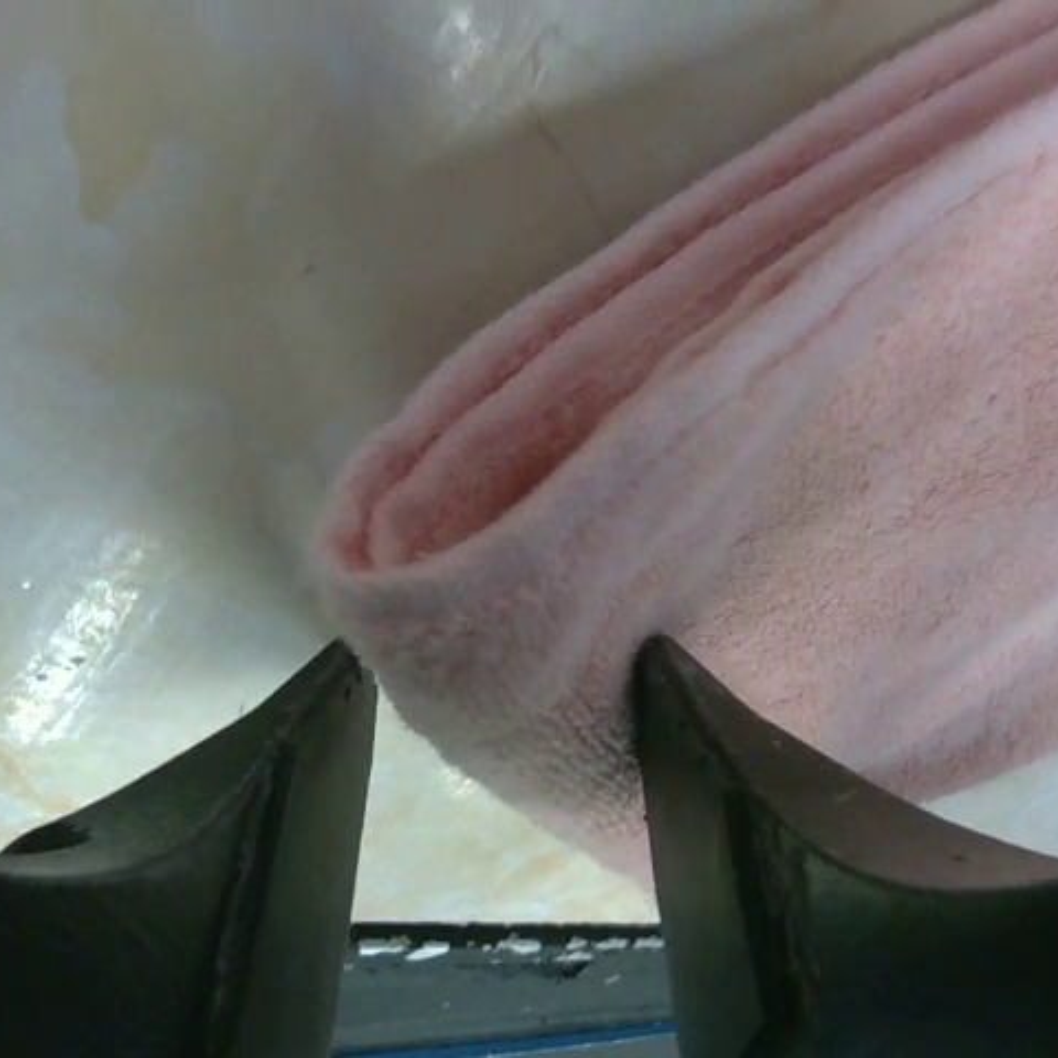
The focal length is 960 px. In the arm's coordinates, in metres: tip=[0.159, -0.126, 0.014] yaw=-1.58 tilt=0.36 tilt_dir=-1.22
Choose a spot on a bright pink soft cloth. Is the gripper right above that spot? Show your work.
Bright pink soft cloth: at (942, 430)
Spot straight below the gripper: (500, 652)
Offset right in the picture ≈ 0.069 m
Offset up in the picture ≈ 0.030 m
Picture right, in the arm's axes = (cos(yaw), sin(yaw)) = (cos(-1.58), sin(-1.58)) = (-0.009, -1.000)
Picture up, in the arm's axes = (-sin(yaw), cos(yaw)) = (1.000, -0.009)
Move = offset right × picture right + offset up × picture up = 0.069 × (-0.009, -1.000) + 0.030 × (1.000, -0.009) = (0.029, -0.069) m
Target = tip + move = (0.159, -0.126) + (0.029, -0.069) = (0.188, -0.195) m
Distance to move = √(0.029² + (-0.069)²) = 0.075 m
Lined up (within 0.02 m)? 0.075 ≥ 0.02, so no
